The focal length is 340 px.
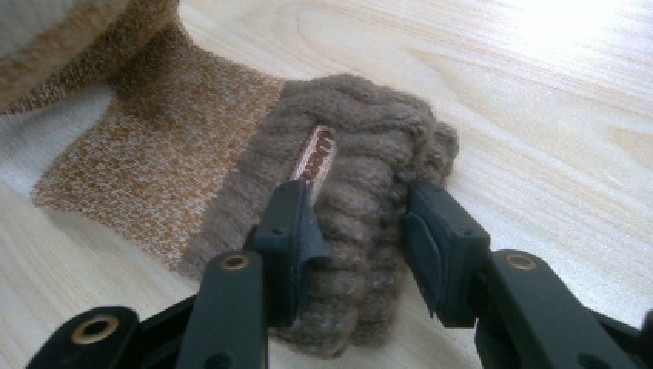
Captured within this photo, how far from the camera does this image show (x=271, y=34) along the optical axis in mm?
176

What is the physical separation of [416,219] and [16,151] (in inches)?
7.65

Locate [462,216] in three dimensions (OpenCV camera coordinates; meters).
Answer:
(0.032, 0.007, 0.077)

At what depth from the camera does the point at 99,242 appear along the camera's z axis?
0.154 m

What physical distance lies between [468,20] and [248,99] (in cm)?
10.6

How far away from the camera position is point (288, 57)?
0.548 feet

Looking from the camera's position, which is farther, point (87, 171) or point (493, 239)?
point (87, 171)

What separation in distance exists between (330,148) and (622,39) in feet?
0.415

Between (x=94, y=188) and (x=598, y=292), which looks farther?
(x=94, y=188)

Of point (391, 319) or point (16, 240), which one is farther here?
point (16, 240)

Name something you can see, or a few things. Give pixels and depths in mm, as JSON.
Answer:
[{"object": "small woven label", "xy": [313, 154], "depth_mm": 103}]

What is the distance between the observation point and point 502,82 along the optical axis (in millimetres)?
135

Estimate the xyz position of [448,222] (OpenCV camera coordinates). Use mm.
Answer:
(28, 9, 75)

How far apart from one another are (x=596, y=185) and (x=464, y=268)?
0.077 meters

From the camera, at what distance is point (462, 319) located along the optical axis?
7.5cm

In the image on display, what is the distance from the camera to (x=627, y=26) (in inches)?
5.16

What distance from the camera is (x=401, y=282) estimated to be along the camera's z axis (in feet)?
0.311

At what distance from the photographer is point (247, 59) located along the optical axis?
0.173 m
